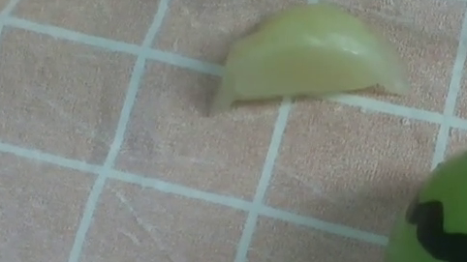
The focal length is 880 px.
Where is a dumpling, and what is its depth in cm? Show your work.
Pixel: (312, 54)
Endpoints: (225, 62), (389, 45)
Size in the image = √((389 - 225)² + (62 - 45)²) = 165 px
Real size ≈ 4.9 cm
Distance = focal length × real size / size in the image = 880 × 4.9 / 165 = 26.1 cm
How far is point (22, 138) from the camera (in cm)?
27.7
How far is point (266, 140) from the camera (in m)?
0.267
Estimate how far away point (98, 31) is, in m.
0.286
